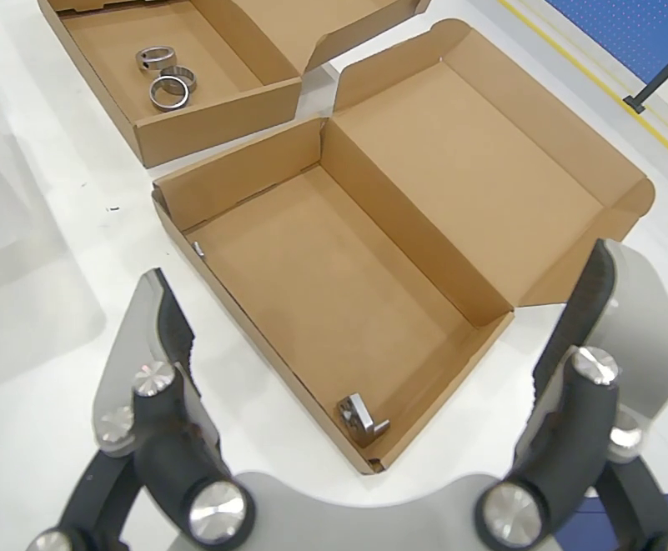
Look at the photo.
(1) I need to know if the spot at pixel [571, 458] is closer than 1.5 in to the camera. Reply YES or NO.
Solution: NO
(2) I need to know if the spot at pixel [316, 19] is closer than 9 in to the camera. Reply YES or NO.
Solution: NO
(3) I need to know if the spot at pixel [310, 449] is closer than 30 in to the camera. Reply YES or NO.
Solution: YES
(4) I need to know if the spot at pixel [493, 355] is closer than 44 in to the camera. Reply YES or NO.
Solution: YES
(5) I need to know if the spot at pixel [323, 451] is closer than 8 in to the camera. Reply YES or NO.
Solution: NO
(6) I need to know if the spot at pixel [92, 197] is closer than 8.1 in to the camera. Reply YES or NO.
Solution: NO
